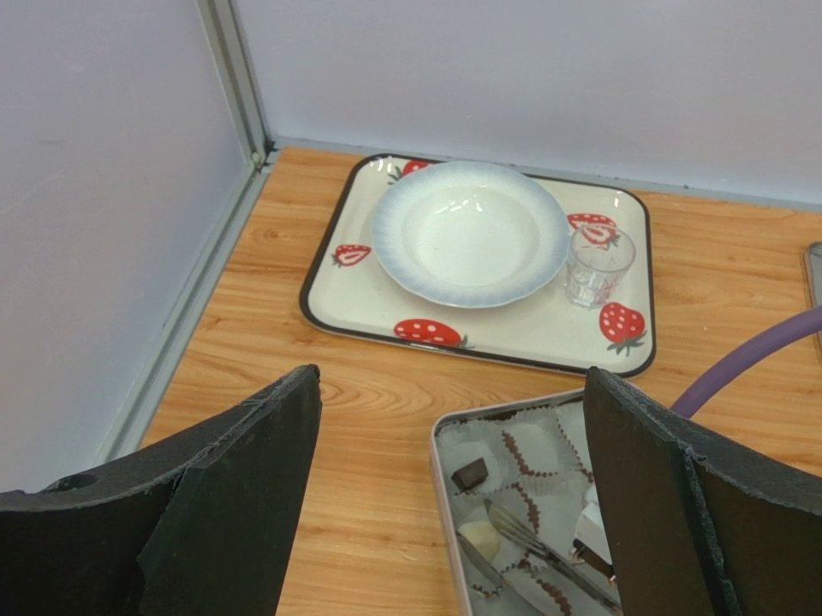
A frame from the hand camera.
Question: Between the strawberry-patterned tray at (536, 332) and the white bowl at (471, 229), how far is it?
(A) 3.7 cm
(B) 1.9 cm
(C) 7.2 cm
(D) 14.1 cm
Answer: D

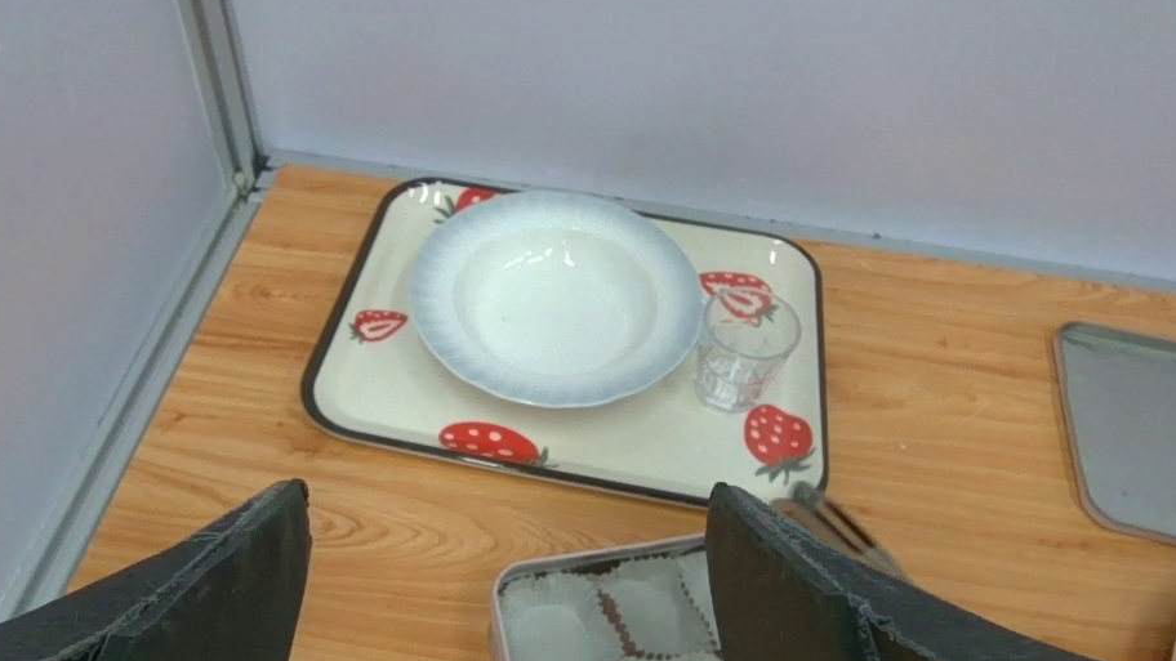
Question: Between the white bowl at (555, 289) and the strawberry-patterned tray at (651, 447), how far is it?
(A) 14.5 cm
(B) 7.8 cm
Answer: A

